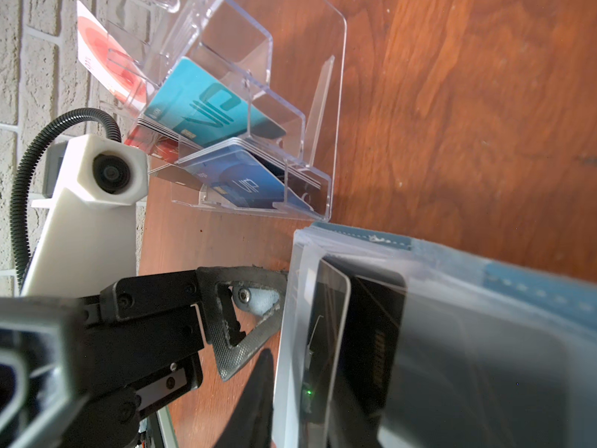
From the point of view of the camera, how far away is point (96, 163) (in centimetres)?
12.7

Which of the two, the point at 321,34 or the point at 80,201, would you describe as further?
the point at 321,34

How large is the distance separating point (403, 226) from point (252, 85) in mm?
83

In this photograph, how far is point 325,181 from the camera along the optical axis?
5.31 inches

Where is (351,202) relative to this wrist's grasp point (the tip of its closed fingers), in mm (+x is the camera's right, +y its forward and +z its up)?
(29, 31, 59)

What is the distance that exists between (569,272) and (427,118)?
6.4cm

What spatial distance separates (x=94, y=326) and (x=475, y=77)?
18.8 cm

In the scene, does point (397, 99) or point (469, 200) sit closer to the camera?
point (469, 200)

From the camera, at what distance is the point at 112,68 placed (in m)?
0.180

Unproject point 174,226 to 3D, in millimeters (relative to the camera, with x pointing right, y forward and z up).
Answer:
(-179, 360, -3)

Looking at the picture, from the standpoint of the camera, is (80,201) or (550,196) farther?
(80,201)

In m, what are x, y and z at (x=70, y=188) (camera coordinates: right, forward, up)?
(-0.110, 0.120, 0.016)

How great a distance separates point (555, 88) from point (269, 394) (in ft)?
0.384

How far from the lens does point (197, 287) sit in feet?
0.529

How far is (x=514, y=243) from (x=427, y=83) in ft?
0.210

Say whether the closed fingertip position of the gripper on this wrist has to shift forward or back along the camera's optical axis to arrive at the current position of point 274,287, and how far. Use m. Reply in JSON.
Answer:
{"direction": "forward", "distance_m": 0.046}

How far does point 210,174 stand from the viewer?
15.5 cm

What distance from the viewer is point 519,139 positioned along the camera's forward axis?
0.259 feet

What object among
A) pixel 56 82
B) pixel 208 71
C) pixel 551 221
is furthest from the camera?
pixel 56 82

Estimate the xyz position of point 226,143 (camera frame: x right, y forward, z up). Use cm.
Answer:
(-3.2, 10.9, 3.3)

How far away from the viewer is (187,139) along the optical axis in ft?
0.561

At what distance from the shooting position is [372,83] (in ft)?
0.392

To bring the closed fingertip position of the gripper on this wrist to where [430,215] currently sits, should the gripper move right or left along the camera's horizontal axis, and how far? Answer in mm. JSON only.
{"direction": "right", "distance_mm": 53}

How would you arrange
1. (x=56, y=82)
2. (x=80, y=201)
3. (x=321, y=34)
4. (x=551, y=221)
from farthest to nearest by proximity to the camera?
(x=56, y=82) → (x=321, y=34) → (x=80, y=201) → (x=551, y=221)

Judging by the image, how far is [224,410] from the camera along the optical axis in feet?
0.718

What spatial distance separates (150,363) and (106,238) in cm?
6.6

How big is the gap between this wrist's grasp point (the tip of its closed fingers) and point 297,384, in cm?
1.4
